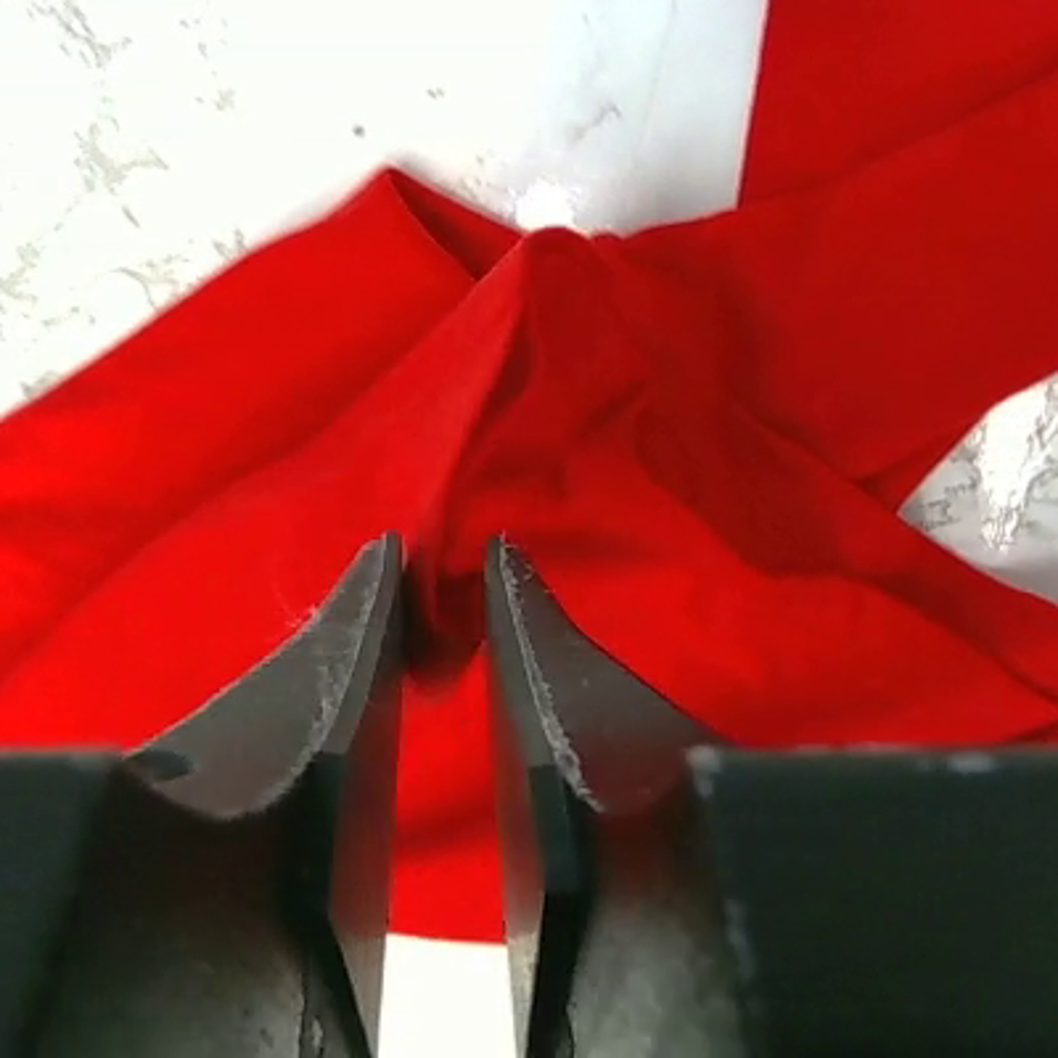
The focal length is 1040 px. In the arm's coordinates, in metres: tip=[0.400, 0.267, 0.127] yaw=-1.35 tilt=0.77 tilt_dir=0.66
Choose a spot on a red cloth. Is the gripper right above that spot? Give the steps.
Red cloth: at (1027, 138)
Going straight down, the gripper lands at: (593, 452)
Error right in the image ≈ 0.081 m
Error up in the image ≈ 0.065 m
Image right, in the arm's axes = (cos(yaw), sin(yaw)) = (cos(-1.35), sin(-1.35)) = (0.219, -0.976)
Image up, in the arm's axes = (-sin(yaw), cos(yaw)) = (0.976, 0.219)
Move = error right * image right + error up * image up = 0.081 * (0.219, -0.976) + 0.065 * (0.976, 0.219) = (0.081, -0.065) m
Target = tip + move = (0.400, 0.267) + (0.081, -0.065) = (0.481, 0.202) m
Distance to move = sqrt(0.081^2 + (-0.065)^2) = 0.104 m
Lined up (within 0.02 m)? 0.104 >= 0.02, so no
